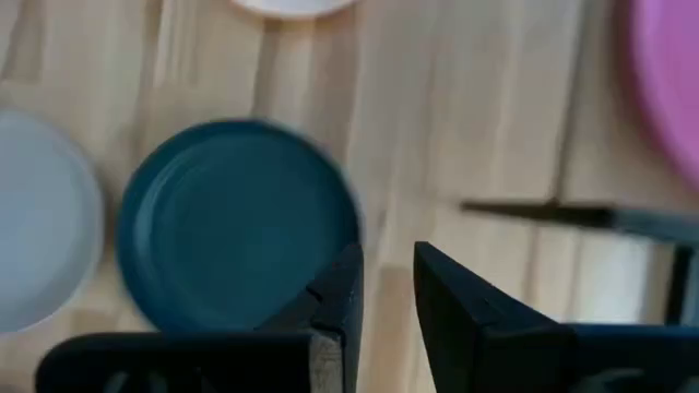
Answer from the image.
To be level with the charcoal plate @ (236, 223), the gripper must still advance 18 centimeters.
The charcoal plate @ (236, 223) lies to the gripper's left.
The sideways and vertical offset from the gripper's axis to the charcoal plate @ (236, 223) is 11 centimeters left and 7 centimeters down.
